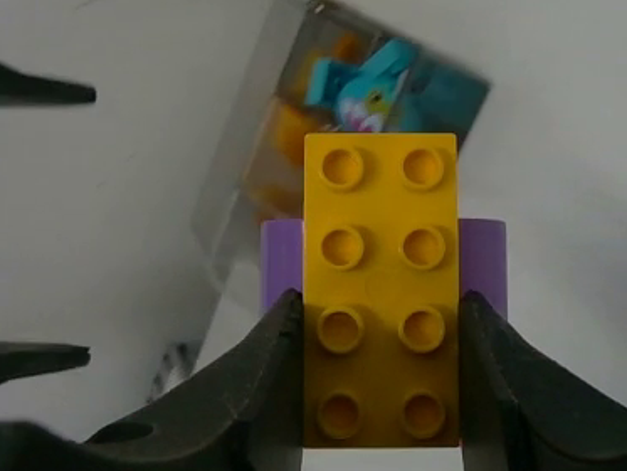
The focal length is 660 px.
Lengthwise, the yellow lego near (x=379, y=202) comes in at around 62mm.
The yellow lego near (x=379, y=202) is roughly 31mm across.
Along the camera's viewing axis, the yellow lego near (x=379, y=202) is 135mm out.
